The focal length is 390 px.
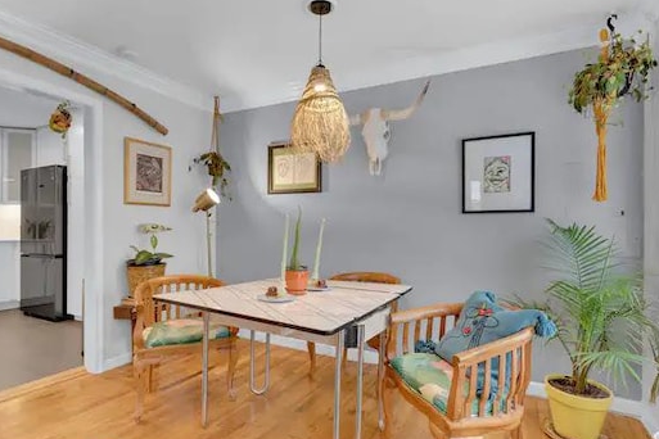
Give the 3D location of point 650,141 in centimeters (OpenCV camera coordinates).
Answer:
(186, -45, 230)

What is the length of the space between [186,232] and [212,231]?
0.32 metres

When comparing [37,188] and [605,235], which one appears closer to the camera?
[605,235]

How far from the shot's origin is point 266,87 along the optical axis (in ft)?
11.9

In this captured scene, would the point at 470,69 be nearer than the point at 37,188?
Yes

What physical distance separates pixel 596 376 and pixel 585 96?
1732 mm

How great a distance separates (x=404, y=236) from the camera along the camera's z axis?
3084 millimetres

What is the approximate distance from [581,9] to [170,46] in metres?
2.65

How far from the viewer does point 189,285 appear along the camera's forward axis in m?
3.08

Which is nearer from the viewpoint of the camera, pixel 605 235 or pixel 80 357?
pixel 605 235

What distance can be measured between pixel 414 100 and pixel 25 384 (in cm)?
354

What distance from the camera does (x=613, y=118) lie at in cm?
245

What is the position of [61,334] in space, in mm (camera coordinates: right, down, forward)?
(-2807, 1205, 3980)

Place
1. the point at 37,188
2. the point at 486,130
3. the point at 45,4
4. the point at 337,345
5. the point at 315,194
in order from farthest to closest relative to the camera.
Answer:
the point at 37,188 > the point at 315,194 > the point at 486,130 > the point at 45,4 > the point at 337,345

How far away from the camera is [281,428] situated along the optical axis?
217 cm

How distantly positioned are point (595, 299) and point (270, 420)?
1.91 meters

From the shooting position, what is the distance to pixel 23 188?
16.0 ft

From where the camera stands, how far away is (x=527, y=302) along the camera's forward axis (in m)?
2.66

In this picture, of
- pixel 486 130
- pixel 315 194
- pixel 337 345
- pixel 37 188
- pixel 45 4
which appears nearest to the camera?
pixel 337 345

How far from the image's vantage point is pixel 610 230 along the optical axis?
8.07 ft

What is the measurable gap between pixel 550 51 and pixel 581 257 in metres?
1.36

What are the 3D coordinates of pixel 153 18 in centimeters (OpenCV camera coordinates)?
(-109, -124, 245)

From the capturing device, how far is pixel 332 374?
299 centimetres
